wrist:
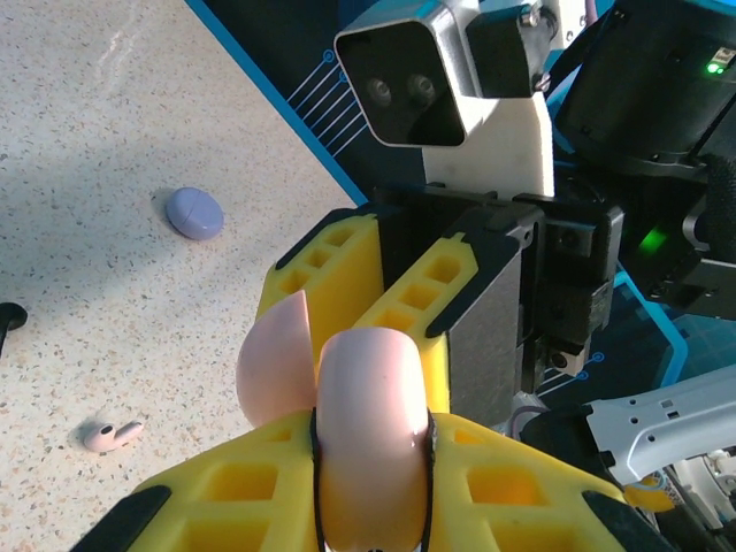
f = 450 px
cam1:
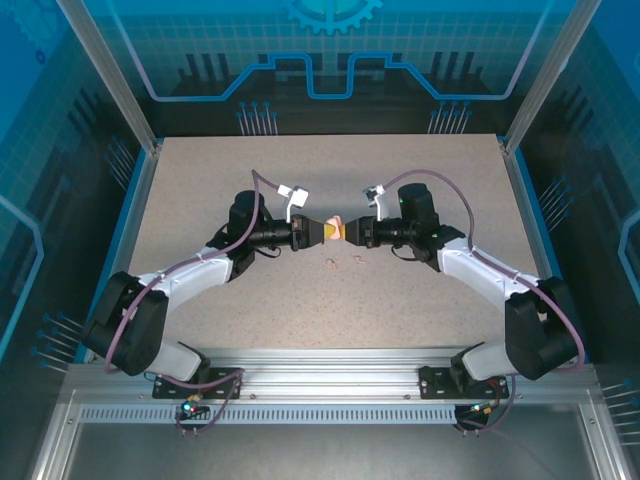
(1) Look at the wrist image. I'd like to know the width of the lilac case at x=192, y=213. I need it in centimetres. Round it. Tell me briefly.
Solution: About 5 cm.
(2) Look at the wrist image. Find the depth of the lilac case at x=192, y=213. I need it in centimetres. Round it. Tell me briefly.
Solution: I'd estimate 37 cm.
